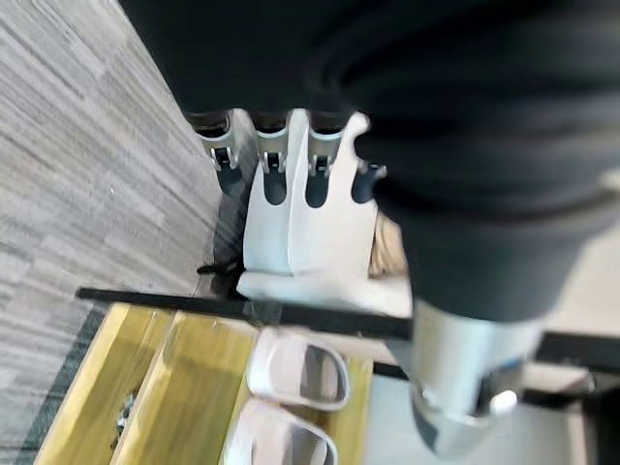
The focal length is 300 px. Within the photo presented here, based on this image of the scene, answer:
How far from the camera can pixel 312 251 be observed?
2.157ft

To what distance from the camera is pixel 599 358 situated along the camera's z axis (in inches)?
7.74

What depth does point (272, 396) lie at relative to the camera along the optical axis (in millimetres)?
308

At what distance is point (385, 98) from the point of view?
5.2cm

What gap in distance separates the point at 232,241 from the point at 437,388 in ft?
2.739

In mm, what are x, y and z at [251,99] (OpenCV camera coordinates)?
(-17, -39, 79)

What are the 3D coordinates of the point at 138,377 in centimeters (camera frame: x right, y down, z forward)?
(-31.6, 22.4, 53.3)

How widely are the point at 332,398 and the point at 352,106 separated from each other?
37.9cm

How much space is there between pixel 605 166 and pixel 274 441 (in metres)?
0.380

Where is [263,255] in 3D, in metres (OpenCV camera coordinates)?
(-0.131, 0.012, 0.737)

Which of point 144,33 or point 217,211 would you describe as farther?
point 217,211

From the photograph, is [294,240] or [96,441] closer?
[96,441]

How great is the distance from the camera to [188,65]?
6.9 cm

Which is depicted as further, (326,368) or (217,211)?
(217,211)

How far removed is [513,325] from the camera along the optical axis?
0.200 feet

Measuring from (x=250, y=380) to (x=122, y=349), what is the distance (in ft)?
1.128

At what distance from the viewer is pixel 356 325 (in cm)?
28.3

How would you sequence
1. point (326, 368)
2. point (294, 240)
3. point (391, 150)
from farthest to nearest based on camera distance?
point (294, 240) > point (326, 368) > point (391, 150)

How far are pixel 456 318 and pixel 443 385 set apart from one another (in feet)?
0.084

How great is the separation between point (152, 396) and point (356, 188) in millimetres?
423

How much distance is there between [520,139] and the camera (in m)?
0.042

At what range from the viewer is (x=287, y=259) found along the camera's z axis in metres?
0.690

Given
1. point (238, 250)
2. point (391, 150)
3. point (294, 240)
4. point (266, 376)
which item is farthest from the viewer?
point (238, 250)
